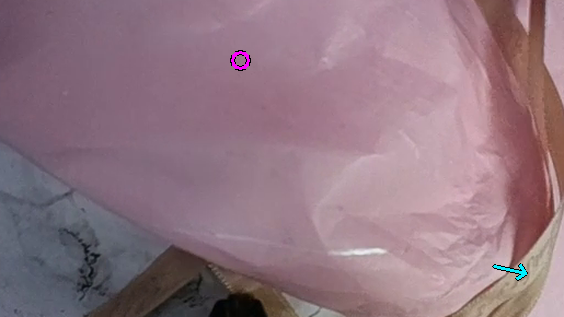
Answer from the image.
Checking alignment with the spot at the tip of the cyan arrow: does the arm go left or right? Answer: right
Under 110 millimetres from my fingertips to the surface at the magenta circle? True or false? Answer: true
